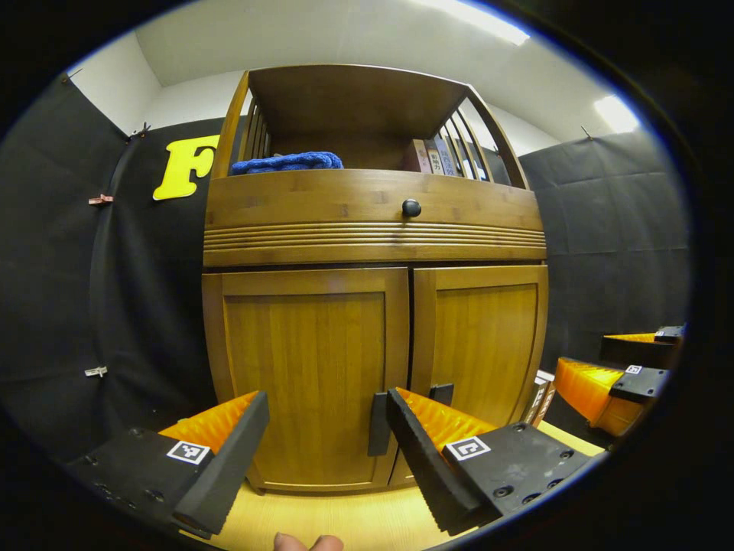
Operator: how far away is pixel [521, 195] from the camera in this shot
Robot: Roughly 37.3 cm
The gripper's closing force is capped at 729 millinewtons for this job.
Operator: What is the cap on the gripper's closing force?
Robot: 729 millinewtons
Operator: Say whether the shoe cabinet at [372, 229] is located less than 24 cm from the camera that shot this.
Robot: No
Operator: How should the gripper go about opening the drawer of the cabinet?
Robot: Grip the round black knob firmly and pull it straight out, slowly.
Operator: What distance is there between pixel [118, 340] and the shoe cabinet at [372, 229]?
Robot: Roughly 96.7 cm
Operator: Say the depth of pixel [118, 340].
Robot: Roughly 50.4 cm
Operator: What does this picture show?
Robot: A gripper with orange and black jaws is in front of a brown wooden cabinet with a drawer, two doors and an open shelf on top.
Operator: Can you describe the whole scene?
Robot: A brown wooden cabinet stands on a light wooden surface, with a blue cloth-like item and some books on its open upper shelf. Black sheets cover the walls around it, and a yellow letter F hangs on the left. Orange and black gripper jaws reach in from the bottom, and similar orange and black parts are visible at the right.
